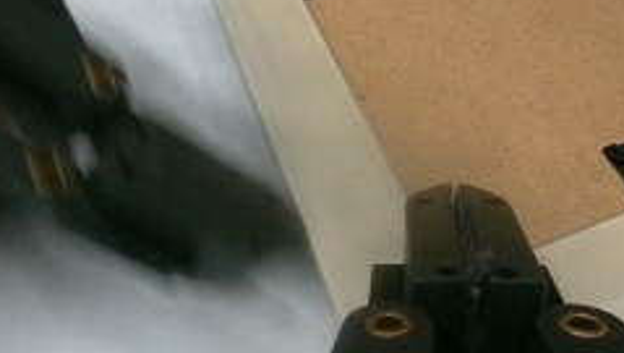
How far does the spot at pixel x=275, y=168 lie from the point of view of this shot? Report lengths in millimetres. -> 158
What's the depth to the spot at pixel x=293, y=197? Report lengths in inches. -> 5.5
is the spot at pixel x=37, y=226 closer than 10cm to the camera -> no
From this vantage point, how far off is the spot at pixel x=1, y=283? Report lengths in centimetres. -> 14.7
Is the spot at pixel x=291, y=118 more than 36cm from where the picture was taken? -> no
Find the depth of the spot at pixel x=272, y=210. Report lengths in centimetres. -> 14.7
